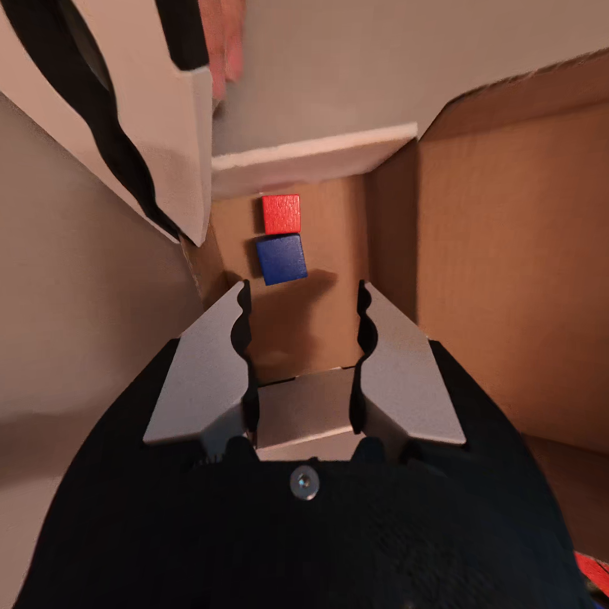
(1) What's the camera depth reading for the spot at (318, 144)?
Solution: 103mm
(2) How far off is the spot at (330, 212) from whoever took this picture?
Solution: 164mm
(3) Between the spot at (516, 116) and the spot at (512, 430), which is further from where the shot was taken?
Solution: the spot at (516, 116)
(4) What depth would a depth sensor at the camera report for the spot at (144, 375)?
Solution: 77mm
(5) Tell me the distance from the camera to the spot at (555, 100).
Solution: 86mm
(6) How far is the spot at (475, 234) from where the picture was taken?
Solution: 111mm
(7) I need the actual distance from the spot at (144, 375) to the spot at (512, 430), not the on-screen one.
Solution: 101mm
